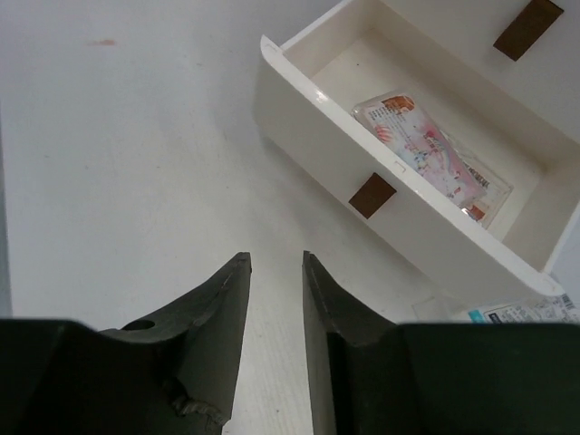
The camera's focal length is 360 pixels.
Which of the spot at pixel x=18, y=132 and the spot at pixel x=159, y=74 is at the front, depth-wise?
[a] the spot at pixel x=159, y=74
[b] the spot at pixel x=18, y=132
b
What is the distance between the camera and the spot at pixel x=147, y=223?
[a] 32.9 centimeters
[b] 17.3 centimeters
a
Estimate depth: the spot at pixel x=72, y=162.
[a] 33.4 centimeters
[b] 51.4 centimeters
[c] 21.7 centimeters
a
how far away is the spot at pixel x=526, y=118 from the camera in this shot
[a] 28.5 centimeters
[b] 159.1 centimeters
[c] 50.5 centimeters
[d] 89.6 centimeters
a
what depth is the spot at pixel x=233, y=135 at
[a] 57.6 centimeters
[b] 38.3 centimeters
b
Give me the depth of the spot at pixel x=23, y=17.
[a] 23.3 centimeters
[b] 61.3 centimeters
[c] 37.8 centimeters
c
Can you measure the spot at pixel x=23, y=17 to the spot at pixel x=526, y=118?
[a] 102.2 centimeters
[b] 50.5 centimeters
b
